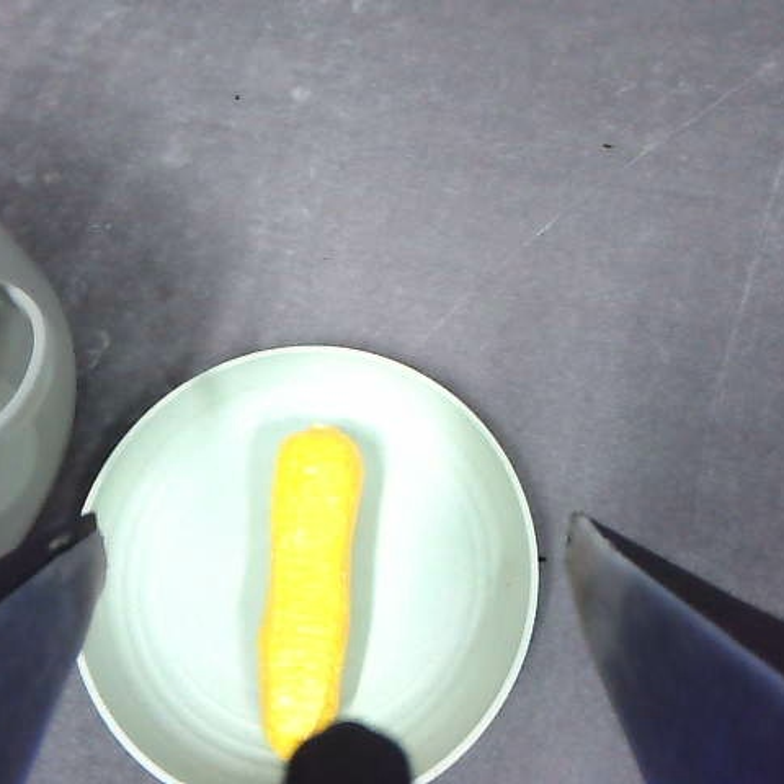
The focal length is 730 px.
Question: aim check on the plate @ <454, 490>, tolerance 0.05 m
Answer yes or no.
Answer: No.

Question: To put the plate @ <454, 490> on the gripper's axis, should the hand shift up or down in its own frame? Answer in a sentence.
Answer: To aim directly at the plate @ <454, 490>, the end effector must shift, in its own frame, down.

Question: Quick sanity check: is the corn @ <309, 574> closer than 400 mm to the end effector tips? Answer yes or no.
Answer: Yes.

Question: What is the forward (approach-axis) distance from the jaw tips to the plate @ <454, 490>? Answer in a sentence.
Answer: The gripper's remaining advance to be level with the plate @ <454, 490> is 18.5 cm.

